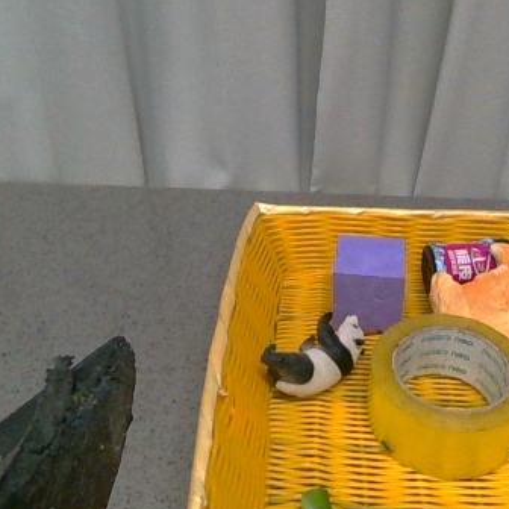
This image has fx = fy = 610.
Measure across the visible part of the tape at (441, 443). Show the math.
Actual size ~ 11.5 cm
Opposite edges: (420, 471), (470, 320)
Apparent size = sqrt((470 - 420)**2 + (471 - 320)**2) = 159 px
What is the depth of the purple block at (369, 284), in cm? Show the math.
Actual size ~ 8.0 cm
Opposite edges: (369, 237), (369, 332)
Apparent size = 332 - 237 = 95 px
Distance = focal length * actual size / apparent size = 610 * 8.0 / 95 = 51.4 cm
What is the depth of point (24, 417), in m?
0.08
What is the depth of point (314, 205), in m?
0.70
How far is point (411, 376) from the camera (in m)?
0.46
